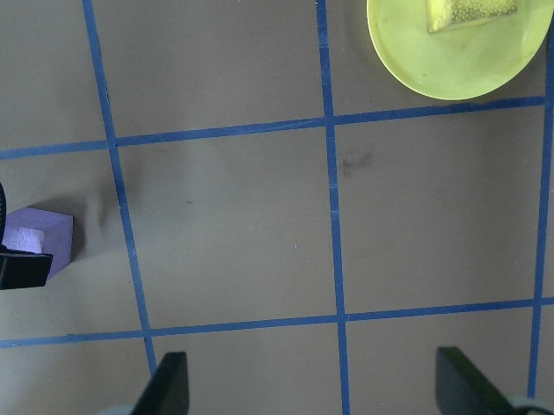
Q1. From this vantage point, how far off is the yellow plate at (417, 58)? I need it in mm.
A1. approx. 427 millimetres

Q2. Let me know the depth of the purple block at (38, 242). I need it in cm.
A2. approx. 42.7 centimetres

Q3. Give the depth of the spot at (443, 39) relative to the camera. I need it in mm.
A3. approx. 423 millimetres

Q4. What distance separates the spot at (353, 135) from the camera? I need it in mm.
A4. approx. 452 millimetres

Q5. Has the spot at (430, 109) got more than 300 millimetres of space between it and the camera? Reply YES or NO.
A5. YES

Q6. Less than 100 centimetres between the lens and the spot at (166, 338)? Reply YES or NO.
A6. YES

